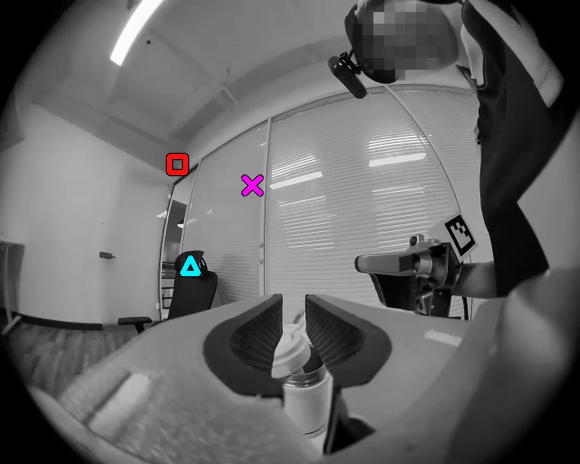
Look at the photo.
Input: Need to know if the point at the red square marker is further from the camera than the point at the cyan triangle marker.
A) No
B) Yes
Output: B)
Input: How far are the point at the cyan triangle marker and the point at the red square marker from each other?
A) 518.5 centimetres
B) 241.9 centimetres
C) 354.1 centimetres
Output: B)
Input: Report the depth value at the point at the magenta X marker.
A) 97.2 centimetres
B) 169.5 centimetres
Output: A)
